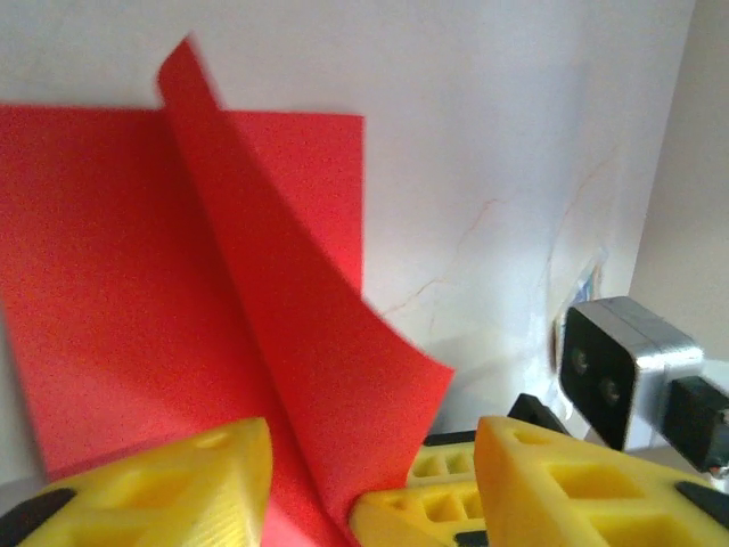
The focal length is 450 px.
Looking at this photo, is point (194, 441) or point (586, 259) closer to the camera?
point (194, 441)

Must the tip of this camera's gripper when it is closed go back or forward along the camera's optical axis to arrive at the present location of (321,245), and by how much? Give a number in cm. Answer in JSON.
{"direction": "forward", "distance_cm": 4.5}

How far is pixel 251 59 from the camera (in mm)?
108

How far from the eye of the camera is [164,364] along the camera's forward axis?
0.11 meters

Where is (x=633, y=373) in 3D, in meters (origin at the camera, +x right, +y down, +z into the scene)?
(0.083, 0.031, 0.136)

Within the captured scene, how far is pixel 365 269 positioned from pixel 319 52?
0.227 ft

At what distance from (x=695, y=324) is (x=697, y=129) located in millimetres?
242

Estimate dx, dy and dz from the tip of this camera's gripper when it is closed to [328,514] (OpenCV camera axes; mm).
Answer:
(-14, 49, 62)

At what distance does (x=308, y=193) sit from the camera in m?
0.13

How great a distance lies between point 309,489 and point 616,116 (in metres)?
0.36

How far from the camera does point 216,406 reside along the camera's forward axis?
0.12 metres

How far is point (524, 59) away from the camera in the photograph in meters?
0.21

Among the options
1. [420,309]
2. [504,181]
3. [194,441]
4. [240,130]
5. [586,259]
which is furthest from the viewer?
[586,259]

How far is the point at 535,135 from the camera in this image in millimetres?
241

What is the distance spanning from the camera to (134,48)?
89 mm

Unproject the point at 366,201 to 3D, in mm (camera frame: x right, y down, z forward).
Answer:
(0, -24, 149)

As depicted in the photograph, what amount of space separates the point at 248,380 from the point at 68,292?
5.3cm

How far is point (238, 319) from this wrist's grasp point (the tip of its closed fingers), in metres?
0.05

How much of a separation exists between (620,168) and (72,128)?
42.1 cm

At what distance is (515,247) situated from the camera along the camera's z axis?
25.1cm

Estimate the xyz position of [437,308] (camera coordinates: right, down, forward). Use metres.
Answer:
(0.032, 0.016, 0.199)

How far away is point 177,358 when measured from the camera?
0.356ft

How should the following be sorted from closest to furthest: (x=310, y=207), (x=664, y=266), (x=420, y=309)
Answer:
(x=310, y=207) → (x=420, y=309) → (x=664, y=266)

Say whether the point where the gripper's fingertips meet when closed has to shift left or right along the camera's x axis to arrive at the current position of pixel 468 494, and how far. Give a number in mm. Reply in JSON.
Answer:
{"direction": "right", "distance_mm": 34}

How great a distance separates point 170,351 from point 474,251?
148mm

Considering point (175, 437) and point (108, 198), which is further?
point (175, 437)

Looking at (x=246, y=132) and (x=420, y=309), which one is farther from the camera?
(x=420, y=309)
